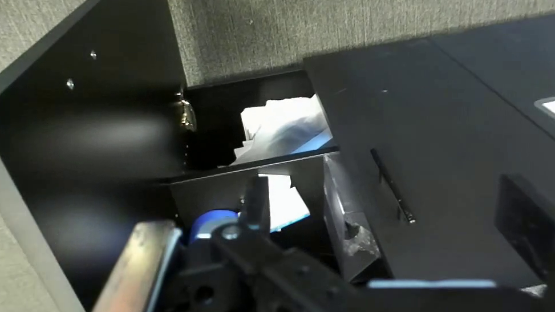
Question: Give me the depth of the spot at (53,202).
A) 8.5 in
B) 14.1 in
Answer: B) 14.1 in

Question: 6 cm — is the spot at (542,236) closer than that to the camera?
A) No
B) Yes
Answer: A) No

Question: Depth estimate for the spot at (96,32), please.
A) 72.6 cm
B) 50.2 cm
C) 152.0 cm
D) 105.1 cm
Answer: B) 50.2 cm

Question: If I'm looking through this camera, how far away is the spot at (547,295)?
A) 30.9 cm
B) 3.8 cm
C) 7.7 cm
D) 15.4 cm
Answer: C) 7.7 cm

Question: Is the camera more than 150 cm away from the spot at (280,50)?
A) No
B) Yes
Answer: A) No

